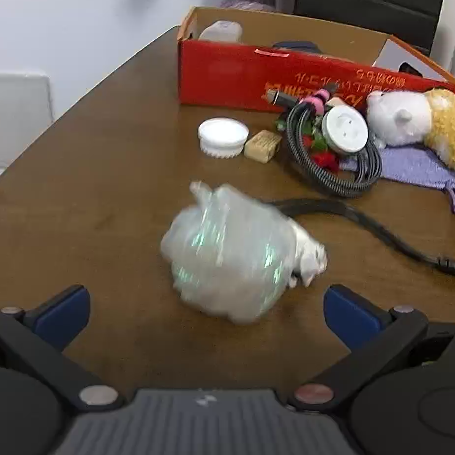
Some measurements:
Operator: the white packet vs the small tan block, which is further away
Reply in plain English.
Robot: The white packet is the more distant one.
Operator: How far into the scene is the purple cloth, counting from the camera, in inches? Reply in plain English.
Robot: Estimated at 12.0 inches.
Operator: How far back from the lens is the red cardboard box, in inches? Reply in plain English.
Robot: 13.7 inches or so.
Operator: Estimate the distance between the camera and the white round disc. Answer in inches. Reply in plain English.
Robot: Maybe 10.9 inches.
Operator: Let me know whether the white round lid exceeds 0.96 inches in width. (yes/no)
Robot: Yes
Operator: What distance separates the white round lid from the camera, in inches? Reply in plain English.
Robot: The depth is 11.6 inches.
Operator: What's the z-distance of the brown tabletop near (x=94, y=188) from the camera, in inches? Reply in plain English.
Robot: 10.1 inches from the camera.
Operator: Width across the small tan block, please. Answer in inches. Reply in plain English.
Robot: Looks like 1.0 inches.
